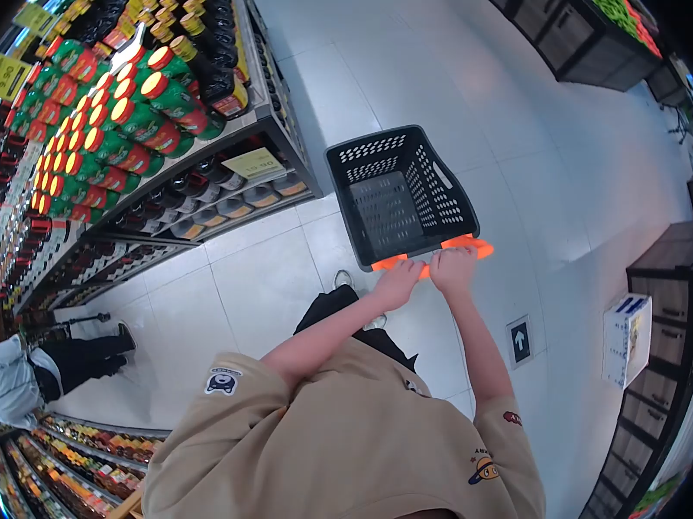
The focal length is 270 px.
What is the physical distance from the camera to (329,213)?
1425mm

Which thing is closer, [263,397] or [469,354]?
[263,397]

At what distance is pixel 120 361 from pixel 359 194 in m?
2.335

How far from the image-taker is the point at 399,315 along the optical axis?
1347 millimetres

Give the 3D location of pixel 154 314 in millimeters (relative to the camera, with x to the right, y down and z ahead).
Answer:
(-1389, 391, 1532)

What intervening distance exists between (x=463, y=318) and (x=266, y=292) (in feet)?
3.946

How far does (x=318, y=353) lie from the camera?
1.265ft

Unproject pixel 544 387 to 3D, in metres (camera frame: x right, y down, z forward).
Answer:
(1.416, 0.879, 1.324)

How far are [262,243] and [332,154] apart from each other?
75.3 cm

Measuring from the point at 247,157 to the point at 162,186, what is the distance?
0.314 metres

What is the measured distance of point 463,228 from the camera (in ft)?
2.637

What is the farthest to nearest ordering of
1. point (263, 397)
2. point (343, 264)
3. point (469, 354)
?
point (343, 264) → point (469, 354) → point (263, 397)

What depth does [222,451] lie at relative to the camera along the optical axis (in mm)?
146

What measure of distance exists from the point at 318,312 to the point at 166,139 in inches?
25.66

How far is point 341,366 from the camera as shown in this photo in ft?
1.446

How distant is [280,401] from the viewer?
272 millimetres

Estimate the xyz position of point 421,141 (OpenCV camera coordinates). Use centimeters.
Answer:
(28.5, -44.5, 90.2)

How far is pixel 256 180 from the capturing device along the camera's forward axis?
92.3cm

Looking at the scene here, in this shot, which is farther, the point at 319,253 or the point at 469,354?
the point at 319,253

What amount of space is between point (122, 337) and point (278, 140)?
6.774ft

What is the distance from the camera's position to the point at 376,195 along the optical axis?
1.335 m

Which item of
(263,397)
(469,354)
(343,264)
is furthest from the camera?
(343,264)
